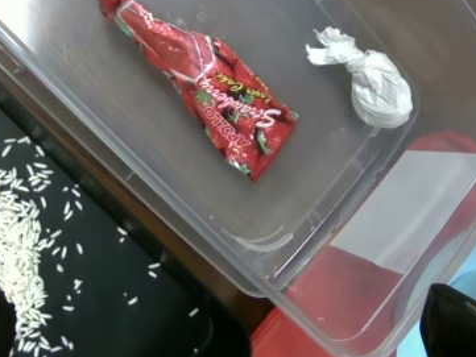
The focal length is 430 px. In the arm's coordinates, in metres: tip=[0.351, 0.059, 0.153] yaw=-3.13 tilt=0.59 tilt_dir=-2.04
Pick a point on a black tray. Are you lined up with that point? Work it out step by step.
Black tray: pixel (136, 340)
Spot straight below the gripper: (134, 230)
Error right in the image ≈ 0.003 m
Error up in the image ≈ -0.064 m
Image right, in the arm's axes = (cos(yaw), sin(yaw)) = (cos(-3.13), sin(-3.13)) = (-1.000, -0.012)
Image up, in the arm's axes = (-sin(yaw), cos(yaw)) = (0.012, -1.000)
Move = error right × image right + error up × image up = 0.003 × (-1.000, -0.012) + (-0.064) × (0.012, -1.000) = (-0.004, 0.064) m
Target = tip + move = (0.351, 0.059) + (-0.004, 0.064) = (0.347, 0.123) m
Distance to move = √((-0.004)² + 0.064²) = 0.064 m
Lined up (within 0.02 m)? 0.064 ≥ 0.02, so no
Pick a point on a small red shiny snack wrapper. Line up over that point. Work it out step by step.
Small red shiny snack wrapper: pixel (248, 121)
Spot straight below the gripper: (134, 230)
Error right in the image ≈ 0.066 m
Error up in the image ≈ 0.064 m
Image right, in the arm's axes = (cos(yaw), sin(yaw)) = (cos(-3.13), sin(-3.13)) = (-1.000, -0.012)
Image up, in the arm's axes = (-sin(yaw), cos(yaw)) = (0.012, -1.000)
Move = error right × image right + error up × image up = 0.066 × (-1.000, -0.012) + 0.064 × (0.012, -1.000) = (-0.065, -0.065) m
Target = tip + move = (0.351, 0.059) + (-0.065, -0.065) = (0.286, -0.006) m
Distance to move = √((-0.065)² + (-0.065)²) = 0.092 m
Lined up before the move (within 0.02 m)? 0.092 ≥ 0.02, so no
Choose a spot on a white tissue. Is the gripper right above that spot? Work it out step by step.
White tissue: pixel (383, 106)
Spot straight below the gripper: (134, 230)
Error right in the image ≈ 0.150 m
Error up in the image ≈ 0.076 m
Image right, in the arm's axes = (cos(yaw), sin(yaw)) = (cos(-3.13), sin(-3.13)) = (-1.000, -0.012)
Image up, in the arm's axes = (-sin(yaw), cos(yaw)) = (0.012, -1.000)
Move = error right × image right + error up × image up = 0.150 × (-1.000, -0.012) + 0.076 × (0.012, -1.000) = (-0.149, -0.078) m
Target = tip + move = (0.351, 0.059) + (-0.149, -0.078) = (0.202, -0.019) m
Distance to move = √((-0.149)² + (-0.078)²) = 0.168 m
Lined up (within 0.02 m)? 0.168 ≥ 0.02, so no
